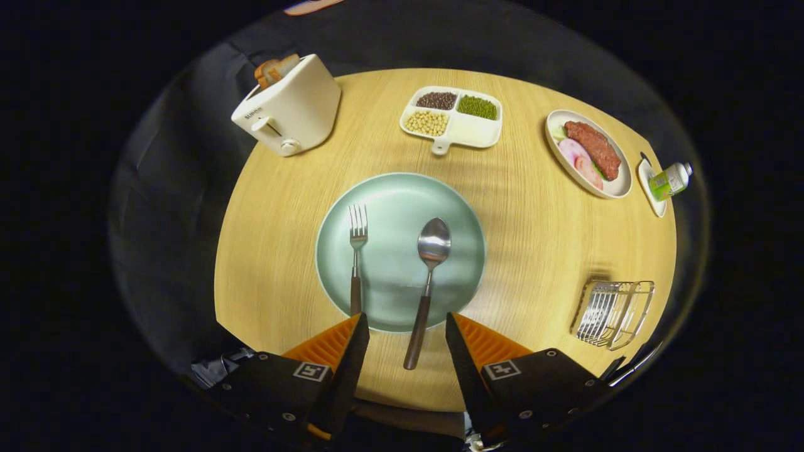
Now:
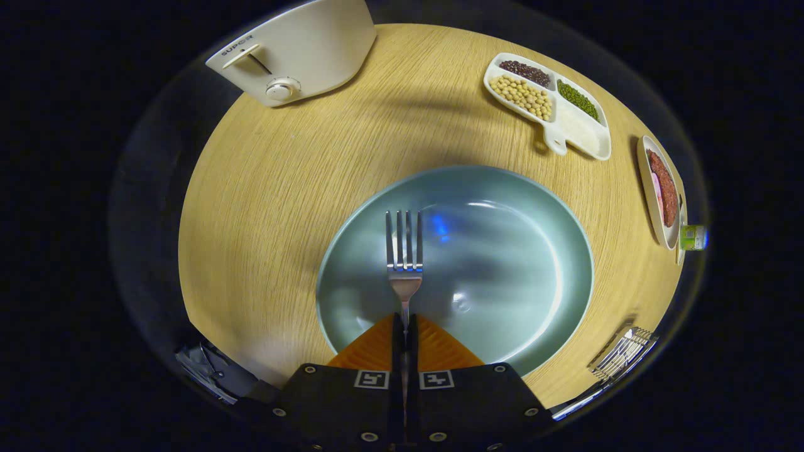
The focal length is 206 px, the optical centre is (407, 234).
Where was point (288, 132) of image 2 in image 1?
[298, 172]
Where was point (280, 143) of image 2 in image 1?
[294, 178]
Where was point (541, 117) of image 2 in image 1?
[436, 133]
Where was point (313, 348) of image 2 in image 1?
[316, 299]
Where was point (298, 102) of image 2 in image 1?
[300, 153]
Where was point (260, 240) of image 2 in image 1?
[286, 233]
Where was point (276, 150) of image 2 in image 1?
[292, 183]
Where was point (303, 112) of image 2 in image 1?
[304, 159]
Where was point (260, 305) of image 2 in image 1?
[283, 275]
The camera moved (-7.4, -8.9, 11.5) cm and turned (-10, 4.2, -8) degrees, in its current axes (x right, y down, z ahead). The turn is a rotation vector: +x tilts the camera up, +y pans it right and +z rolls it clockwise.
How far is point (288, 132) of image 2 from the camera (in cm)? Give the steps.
In image 1: (298, 172)
Lens distortion: too large to triangulate
Depth by eye ≈ 16.5 cm
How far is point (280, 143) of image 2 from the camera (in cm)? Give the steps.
In image 1: (294, 178)
Lens distortion: too large to triangulate
Depth by eye ≈ 16.5 cm
